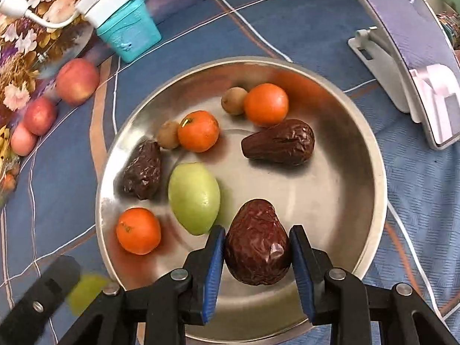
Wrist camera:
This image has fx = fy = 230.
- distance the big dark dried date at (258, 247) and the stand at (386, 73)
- 20.4 cm
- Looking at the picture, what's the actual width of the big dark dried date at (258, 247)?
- 3.1 cm
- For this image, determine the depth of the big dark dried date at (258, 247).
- 10.1 cm
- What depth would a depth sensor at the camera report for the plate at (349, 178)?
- 15.5 cm
